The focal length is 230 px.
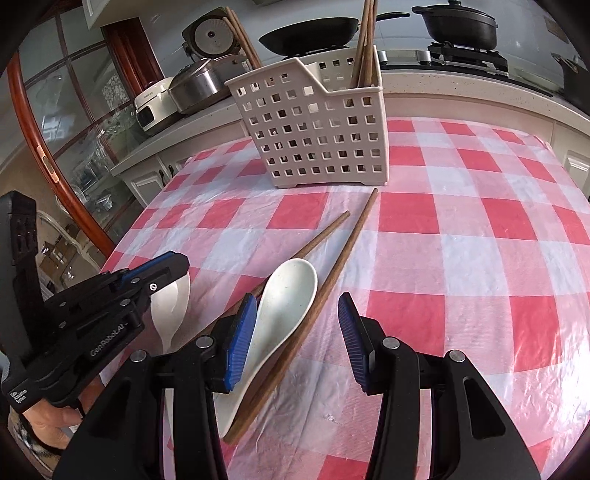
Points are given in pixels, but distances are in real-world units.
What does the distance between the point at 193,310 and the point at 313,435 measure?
5.91 inches

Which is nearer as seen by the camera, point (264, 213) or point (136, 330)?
point (136, 330)

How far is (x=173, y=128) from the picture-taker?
0.629m

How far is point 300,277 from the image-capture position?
0.534 feet

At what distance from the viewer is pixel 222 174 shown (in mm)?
386

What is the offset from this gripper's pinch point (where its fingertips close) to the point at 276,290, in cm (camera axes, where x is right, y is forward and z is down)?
(-1.6, 3.4, -0.3)

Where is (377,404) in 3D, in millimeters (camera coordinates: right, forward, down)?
(47, 103, 93)

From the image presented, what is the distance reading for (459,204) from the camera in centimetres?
18.2

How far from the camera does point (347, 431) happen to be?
9.6 centimetres

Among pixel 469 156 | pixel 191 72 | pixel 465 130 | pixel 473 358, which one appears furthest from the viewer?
pixel 191 72

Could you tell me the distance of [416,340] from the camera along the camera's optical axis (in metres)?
0.121

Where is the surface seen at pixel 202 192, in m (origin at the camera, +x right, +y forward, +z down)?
(-0.161, 0.359, -0.087)

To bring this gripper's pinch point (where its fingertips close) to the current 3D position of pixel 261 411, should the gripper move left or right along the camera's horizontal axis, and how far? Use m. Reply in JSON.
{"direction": "left", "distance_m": 0.024}

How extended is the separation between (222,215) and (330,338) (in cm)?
21.2

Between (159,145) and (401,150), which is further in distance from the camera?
(159,145)

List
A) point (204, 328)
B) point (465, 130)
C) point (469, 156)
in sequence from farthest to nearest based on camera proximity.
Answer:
point (465, 130) → point (469, 156) → point (204, 328)

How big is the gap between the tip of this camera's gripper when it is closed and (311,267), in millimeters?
39

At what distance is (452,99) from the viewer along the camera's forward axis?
0.917 ft

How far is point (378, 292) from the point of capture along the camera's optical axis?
0.503 ft

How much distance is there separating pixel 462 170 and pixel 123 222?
53.85 inches

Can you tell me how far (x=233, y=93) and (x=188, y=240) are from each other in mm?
186

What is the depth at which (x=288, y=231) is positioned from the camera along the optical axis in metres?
0.225

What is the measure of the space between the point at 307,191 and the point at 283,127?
81mm

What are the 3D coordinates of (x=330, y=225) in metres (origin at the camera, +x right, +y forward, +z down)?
(0.031, 0.208, -0.017)

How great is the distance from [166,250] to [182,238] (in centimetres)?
3.0

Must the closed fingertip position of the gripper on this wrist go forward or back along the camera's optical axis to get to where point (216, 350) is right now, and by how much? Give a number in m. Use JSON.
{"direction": "back", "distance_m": 0.054}

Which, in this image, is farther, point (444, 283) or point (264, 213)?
point (264, 213)
